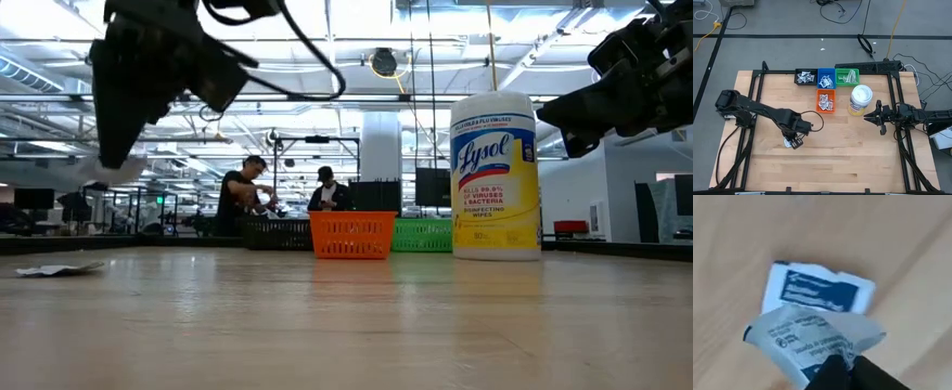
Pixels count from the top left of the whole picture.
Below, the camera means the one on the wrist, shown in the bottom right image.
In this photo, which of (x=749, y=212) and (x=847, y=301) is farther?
(x=847, y=301)

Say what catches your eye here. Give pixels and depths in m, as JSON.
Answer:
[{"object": "white packet", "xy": [813, 338], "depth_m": 0.116}]

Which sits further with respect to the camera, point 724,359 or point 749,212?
point 724,359

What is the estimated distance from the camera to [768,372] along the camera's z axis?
20.4 cm

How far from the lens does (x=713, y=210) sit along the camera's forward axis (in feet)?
0.519

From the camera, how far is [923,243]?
0.569 feet

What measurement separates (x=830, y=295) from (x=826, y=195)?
47mm

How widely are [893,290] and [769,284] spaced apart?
62 millimetres

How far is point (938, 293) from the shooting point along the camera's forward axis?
0.187m

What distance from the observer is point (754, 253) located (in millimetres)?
169

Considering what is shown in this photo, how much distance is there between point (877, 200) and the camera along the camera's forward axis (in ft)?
0.531

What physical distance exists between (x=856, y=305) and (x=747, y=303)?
0.054m

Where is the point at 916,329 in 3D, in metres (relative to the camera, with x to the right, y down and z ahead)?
(0.050, 0.020, 0.197)

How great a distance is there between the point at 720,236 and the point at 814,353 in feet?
0.267

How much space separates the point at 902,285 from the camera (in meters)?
0.183

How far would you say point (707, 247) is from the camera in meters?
0.166

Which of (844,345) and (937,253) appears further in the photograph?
(937,253)

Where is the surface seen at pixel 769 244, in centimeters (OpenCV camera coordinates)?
(-2.4, -2.2, 16.8)
